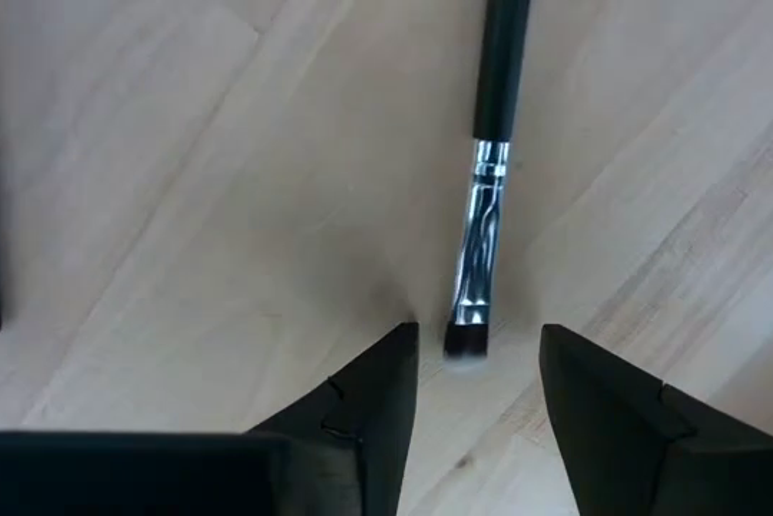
- Give the distance from the end effector fingertips to the thin dark-handled paintbrush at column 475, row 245. In centimetres, please. Answer in a sentence.
- The Euclidean distance from the gripper fingertips to the thin dark-handled paintbrush is 2.4 cm.
